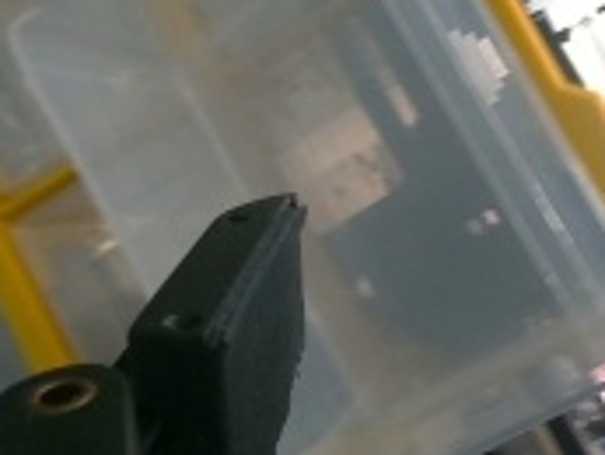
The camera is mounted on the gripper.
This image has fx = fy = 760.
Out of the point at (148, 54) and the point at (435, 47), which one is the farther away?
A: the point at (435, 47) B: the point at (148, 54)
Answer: B: the point at (148, 54)
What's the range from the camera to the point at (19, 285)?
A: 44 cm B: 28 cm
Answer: B: 28 cm
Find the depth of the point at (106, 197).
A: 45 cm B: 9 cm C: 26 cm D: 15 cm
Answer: D: 15 cm
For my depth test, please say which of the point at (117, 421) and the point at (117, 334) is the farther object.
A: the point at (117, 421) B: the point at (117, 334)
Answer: B: the point at (117, 334)
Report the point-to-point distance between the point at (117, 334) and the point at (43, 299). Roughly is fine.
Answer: 3 cm
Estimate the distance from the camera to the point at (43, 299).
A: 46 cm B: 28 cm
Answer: B: 28 cm
